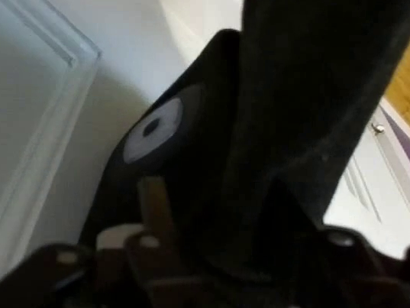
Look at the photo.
For this image, determine the depth of the sock @ 319,30. Give it in mm. Return JSON.
Answer: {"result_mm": 136}
For this image, determine the depth of the surface at 344,85. Give it in mm. Return JSON.
Answer: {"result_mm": 140}
For this image, determine the depth of the surface at 315,36. Give it in mm. Return JSON.
Answer: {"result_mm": 137}
For this image, determine the depth of the surface at 184,123. Give it in mm. Return JSON.
Answer: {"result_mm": 201}
For this image, determine the depth of the surface at 20,86. Give it in mm. Return JSON.
Answer: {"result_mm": 284}
